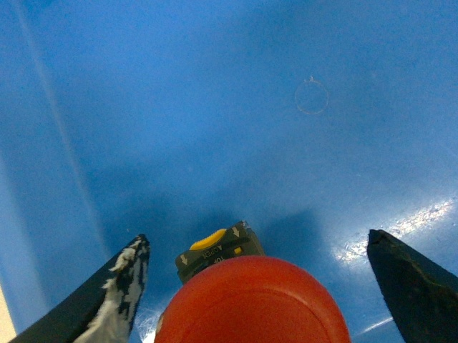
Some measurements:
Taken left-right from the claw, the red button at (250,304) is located 6 millimeters to the left.
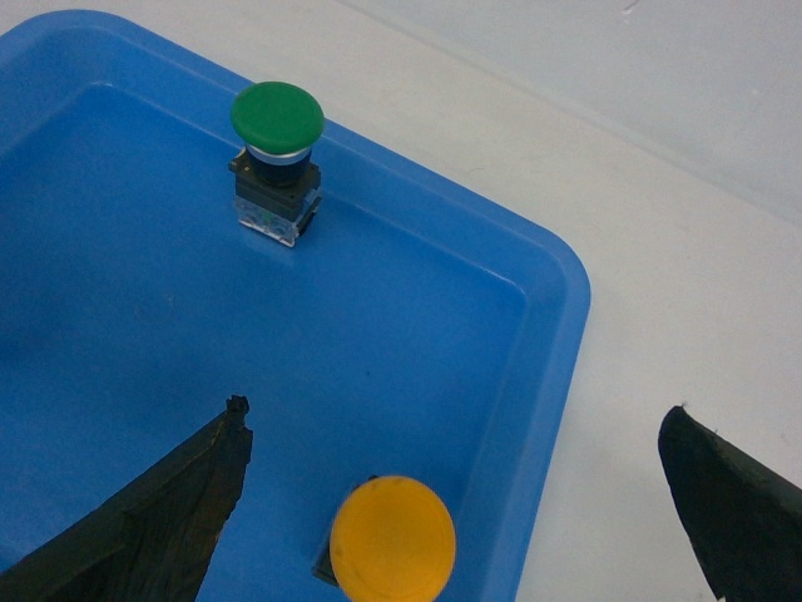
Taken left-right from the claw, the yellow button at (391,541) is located 15 millimeters to the left.
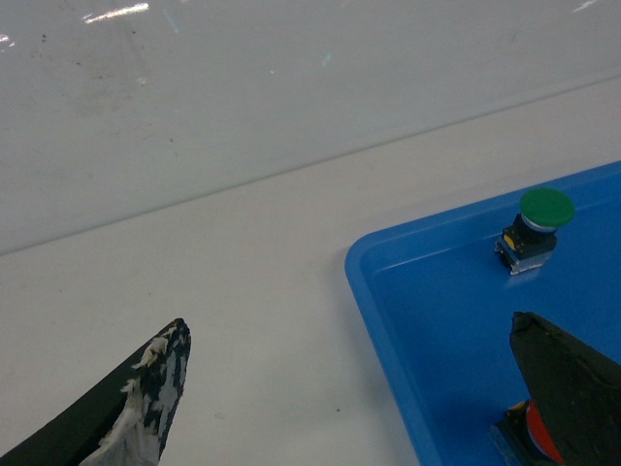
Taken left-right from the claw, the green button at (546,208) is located 162 millimeters to the right.
